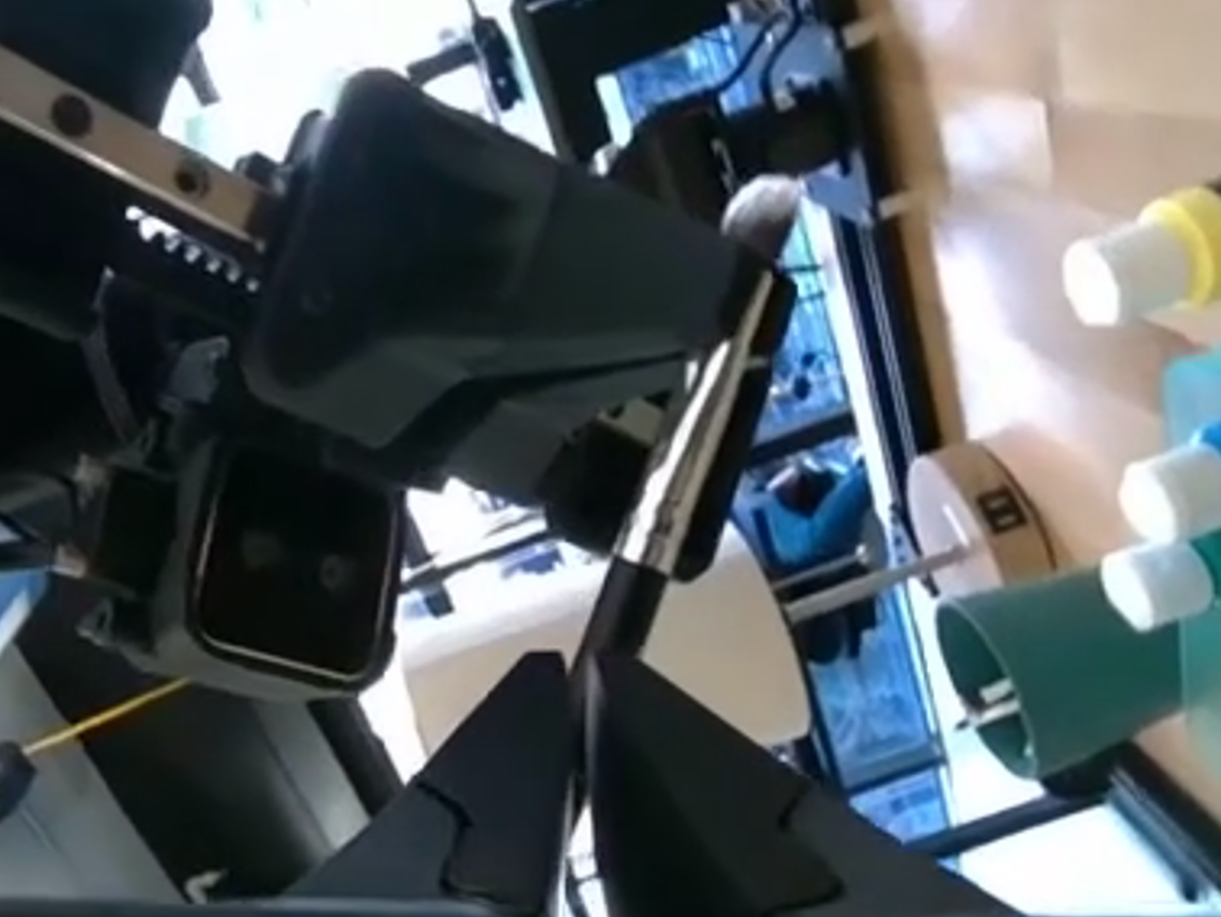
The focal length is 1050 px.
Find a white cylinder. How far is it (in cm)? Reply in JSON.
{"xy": [1132, 263], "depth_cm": 29.7}
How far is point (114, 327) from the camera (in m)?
0.240
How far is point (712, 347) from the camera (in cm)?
13.8
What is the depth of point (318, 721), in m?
3.724
